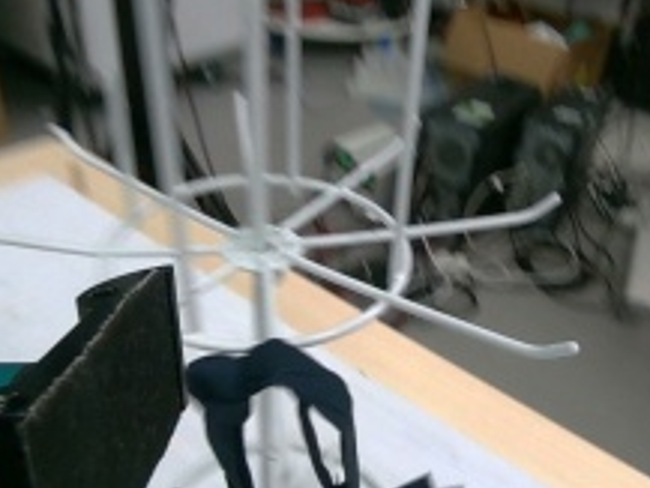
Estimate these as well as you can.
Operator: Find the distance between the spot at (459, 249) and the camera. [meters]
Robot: 1.735 m, roughly.
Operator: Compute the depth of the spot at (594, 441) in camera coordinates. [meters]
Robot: That's 1.238 m.
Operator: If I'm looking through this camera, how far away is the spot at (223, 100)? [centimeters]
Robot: It's roughly 244.6 cm from the lens.
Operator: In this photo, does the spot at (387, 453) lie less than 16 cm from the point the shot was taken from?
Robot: No.
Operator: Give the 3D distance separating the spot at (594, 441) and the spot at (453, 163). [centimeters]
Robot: approx 73.2 cm
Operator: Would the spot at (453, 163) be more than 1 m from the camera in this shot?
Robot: Yes.
